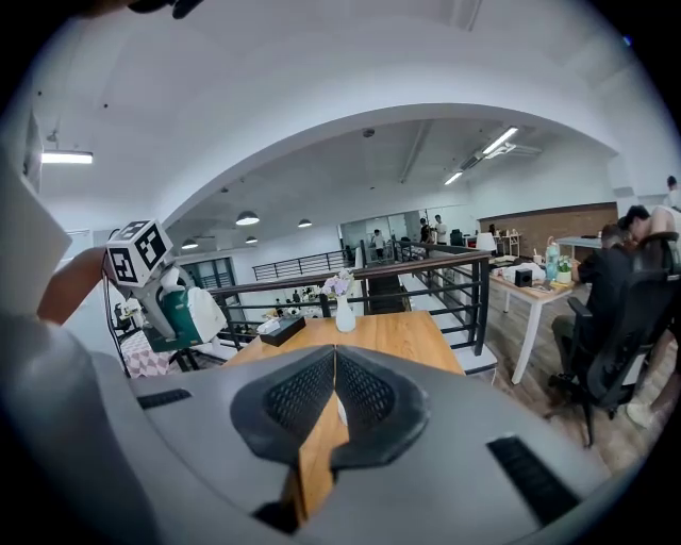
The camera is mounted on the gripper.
In three-dimensional space, how far apart are the surface at 474,257 and the surface at 272,145? Use meters. Tell me briefly. -> approx 1.809 m
Hey, which is nearer the camera, the surface at 460,201 or the surface at 355,332? Tell me briefly. -> The surface at 355,332 is closer.
Let me know the depth of the surface at 474,257. Use meters. Tell me briefly. -> Estimated at 0.952 m.
Estimate the distance from the camera to the surface at 269,346. Use meters. Tell me briefly. -> I'd say 0.774 m.
What's the distance from my viewpoint to the surface at 272,145? Use meters. Tell me briefly. -> It's 1.113 m away.
What's the straight distance from the surface at 485,300 over to the surface at 335,190? Use meters. Tell me briefly. -> Around 6.003 m.
I'm trying to figure out if the surface at 335,190 or the surface at 485,300 is closer to the camera. Which? Tell me briefly. -> The surface at 485,300, it seems.
I'd like to know the distance between the surface at 269,346 and the surface at 355,332. Use meters. Tell me briefly. -> Close to 0.464 m.
